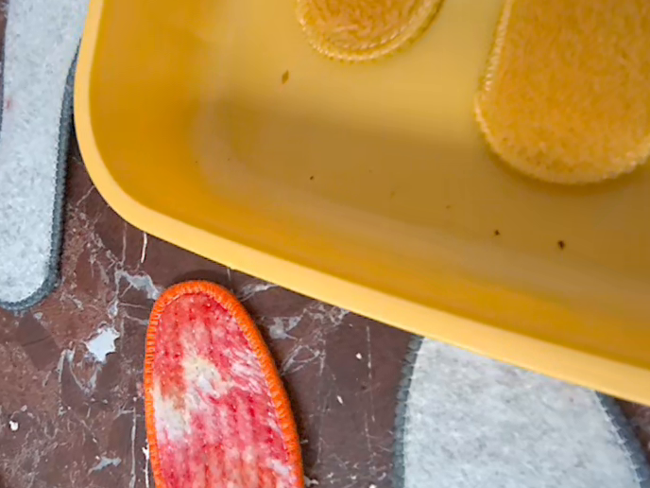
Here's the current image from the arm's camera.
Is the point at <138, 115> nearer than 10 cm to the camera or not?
No.
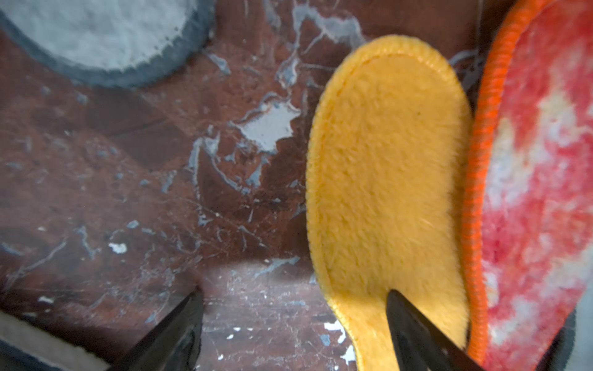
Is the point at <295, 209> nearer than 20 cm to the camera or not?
Yes.
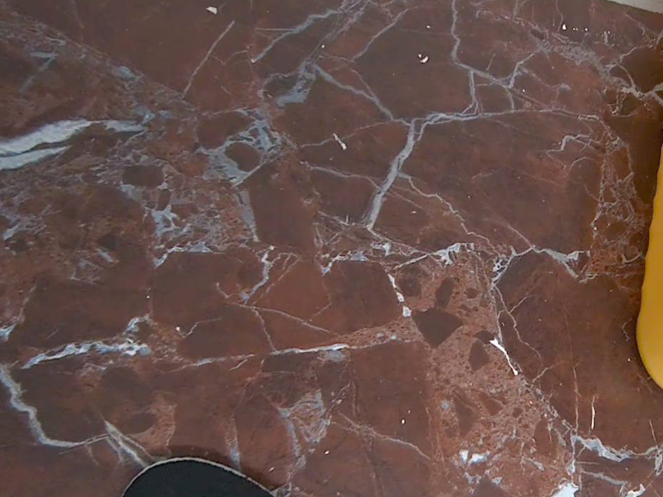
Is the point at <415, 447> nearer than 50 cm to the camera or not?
Yes.
